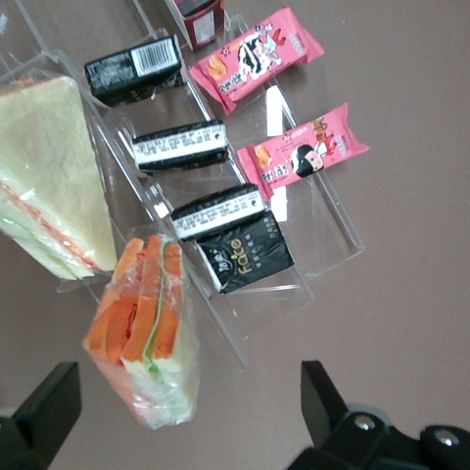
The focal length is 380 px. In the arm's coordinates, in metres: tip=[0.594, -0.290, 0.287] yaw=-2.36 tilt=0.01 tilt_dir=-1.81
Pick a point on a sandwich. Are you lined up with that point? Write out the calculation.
Sandwich: pixel (145, 328)
Where the gripper would land: (205, 269)
Gap right in the picture ≈ -0.030 m
Gap up in the picture ≈ -0.004 m
Picture right, in the arm's axes = (cos(yaw), sin(yaw)) = (cos(-2.36), sin(-2.36)) = (-0.710, -0.704)
Picture up, in the arm's axes = (-sin(yaw), cos(yaw)) = (0.704, -0.710)
Move = gap right · picture right + gap up · picture up = -0.030 · (-0.710, -0.704) + (-0.004) · (0.704, -0.710) = (0.018, 0.024) m
New position = tip + move = (0.594, -0.290) + (0.018, 0.024) = (0.612, -0.266) m
Length of the move = √(0.018² + 0.024²) = 0.030 m
Lined up (within 0.02 m)? 0.030 ≥ 0.02, so no
